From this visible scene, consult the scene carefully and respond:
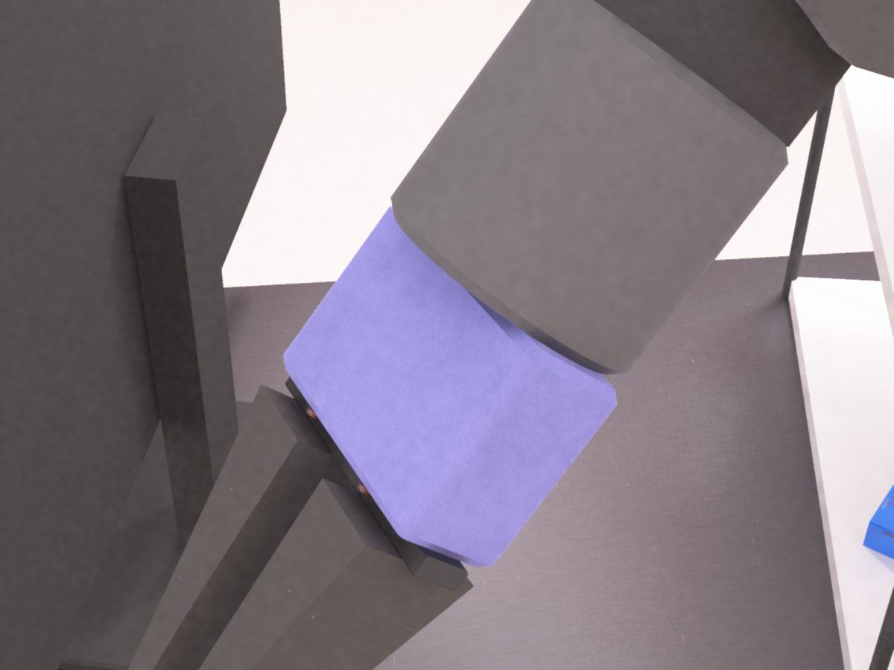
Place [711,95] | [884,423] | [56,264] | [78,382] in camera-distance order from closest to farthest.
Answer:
1. [711,95]
2. [56,264]
3. [78,382]
4. [884,423]

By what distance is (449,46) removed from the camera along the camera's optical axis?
8.501 feet

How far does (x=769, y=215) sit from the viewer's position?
7.342 ft

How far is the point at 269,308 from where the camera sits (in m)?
1.101

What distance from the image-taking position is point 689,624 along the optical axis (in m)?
0.889

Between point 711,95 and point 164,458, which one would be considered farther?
point 164,458

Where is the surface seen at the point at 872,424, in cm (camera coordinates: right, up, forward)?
(27.2, -5.7, 99.5)

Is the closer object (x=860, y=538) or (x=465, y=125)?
(x=465, y=125)

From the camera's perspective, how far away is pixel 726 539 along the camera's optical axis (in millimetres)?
940

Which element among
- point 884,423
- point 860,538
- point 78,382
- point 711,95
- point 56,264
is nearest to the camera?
point 711,95

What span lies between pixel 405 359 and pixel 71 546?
1.283ft

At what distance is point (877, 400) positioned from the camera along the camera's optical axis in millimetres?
1013

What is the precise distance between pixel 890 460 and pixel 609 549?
0.190 metres

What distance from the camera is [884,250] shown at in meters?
0.828

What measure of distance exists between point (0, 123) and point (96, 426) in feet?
0.634

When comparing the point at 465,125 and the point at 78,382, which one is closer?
the point at 465,125

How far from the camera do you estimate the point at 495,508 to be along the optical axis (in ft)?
1.185

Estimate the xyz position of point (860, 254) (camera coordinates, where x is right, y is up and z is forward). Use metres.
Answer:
(0.307, 0.059, 1.156)

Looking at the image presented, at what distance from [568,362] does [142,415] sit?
49.4 cm

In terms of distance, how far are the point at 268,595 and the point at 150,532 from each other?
0.565m

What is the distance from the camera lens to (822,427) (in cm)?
99.3

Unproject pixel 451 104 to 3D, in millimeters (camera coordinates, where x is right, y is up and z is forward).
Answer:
(6, 363, 2454)

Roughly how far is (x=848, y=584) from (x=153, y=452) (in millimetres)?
428
